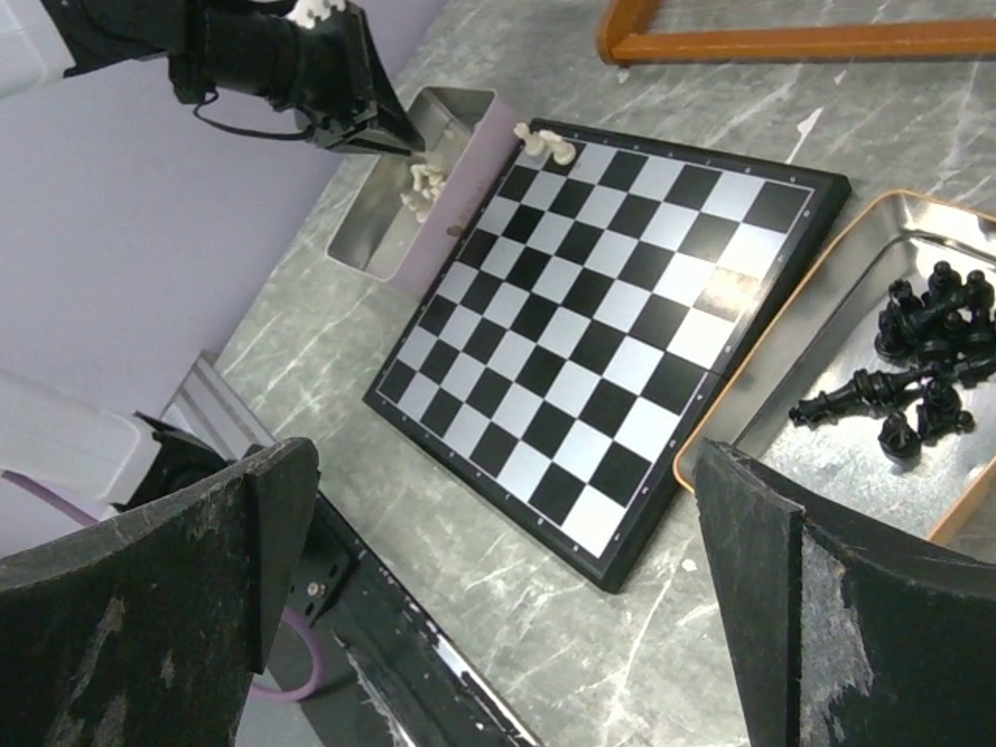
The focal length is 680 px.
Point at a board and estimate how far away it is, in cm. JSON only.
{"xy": [626, 265], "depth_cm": 46.5}
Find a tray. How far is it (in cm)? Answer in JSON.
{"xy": [914, 232], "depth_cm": 37.1}
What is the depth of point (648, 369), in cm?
42.5
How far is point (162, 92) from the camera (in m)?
0.656
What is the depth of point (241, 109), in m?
0.705
